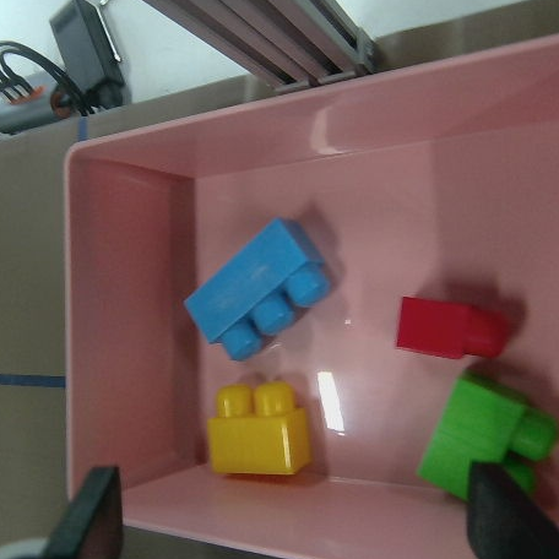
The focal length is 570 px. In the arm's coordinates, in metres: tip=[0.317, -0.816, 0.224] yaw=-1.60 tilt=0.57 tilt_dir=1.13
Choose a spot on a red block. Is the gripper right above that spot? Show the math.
Red block: pixel (440, 329)
Where the gripper would land: (445, 399)
Offset right in the image ≈ -0.001 m
Offset up in the image ≈ 0.040 m
Image right, in the arm's axes = (cos(yaw), sin(yaw)) = (cos(-1.60), sin(-1.60)) = (-0.029, -1.000)
Image up, in the arm's axes = (-sin(yaw), cos(yaw)) = (1.000, -0.029)
Move = offset right · image right + offset up · image up = -0.001 · (-0.029, -1.000) + 0.040 · (1.000, -0.029) = (0.040, 0.000) m
Target = tip + move = (0.317, -0.816) + (0.040, 0.000) = (0.357, -0.816) m
Length of the move = √(0.040² + 0.000²) = 0.040 m
Lined up (within 0.02 m)? 0.040 ≥ 0.02, so no
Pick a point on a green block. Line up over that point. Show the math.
Green block: pixel (489, 424)
Where the gripper would land: (445, 399)
Offset right in the image ≈ 0.023 m
Offset up in the image ≈ -0.013 m
Image right, in the arm's axes = (cos(yaw), sin(yaw)) = (cos(-1.60), sin(-1.60)) = (-0.029, -1.000)
Image up, in the arm's axes = (-sin(yaw), cos(yaw)) = (1.000, -0.029)
Move = offset right · image right + offset up · image up = 0.023 · (-0.029, -1.000) + (-0.013) · (1.000, -0.029) = (-0.014, -0.023) m
Target = tip + move = (0.317, -0.816) + (-0.014, -0.023) = (0.303, -0.839) m
Length of the move = √((-0.014)² + (-0.023)²) = 0.027 m
Lined up already (within 0.02 m)? 0.027 ≥ 0.02, so no
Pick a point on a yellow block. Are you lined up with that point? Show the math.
Yellow block: pixel (264, 441)
Where the gripper would land: (445, 399)
Offset right in the image ≈ -0.122 m
Offset up in the image ≈ -0.035 m
Image right, in the arm's axes = (cos(yaw), sin(yaw)) = (cos(-1.60), sin(-1.60)) = (-0.029, -1.000)
Image up, in the arm's axes = (-sin(yaw), cos(yaw)) = (1.000, -0.029)
Move = offset right · image right + offset up · image up = -0.122 · (-0.029, -1.000) + (-0.035) · (1.000, -0.029) = (-0.031, 0.123) m
Target = tip + move = (0.317, -0.816) + (-0.031, 0.123) = (0.286, -0.693) m
Length of the move = √((-0.031)² + 0.123²) = 0.127 m
Lined up (within 0.02 m)? 0.127 ≥ 0.02, so no
